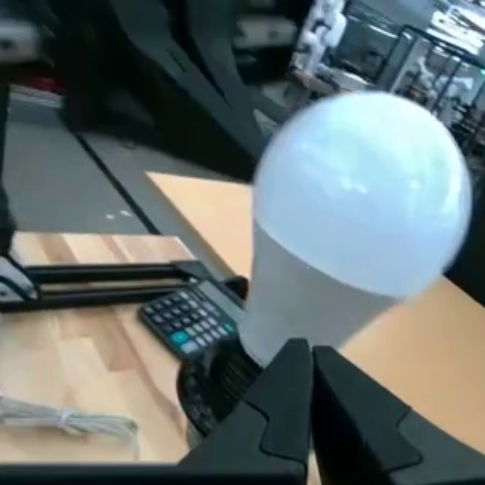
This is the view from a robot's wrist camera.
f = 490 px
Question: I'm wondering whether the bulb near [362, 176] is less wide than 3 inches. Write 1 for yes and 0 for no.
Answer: 1

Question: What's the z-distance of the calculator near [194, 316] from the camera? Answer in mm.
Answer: 717 millimetres

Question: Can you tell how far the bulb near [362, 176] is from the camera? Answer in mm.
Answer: 118 millimetres

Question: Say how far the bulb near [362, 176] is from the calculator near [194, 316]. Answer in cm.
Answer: 61.7 centimetres

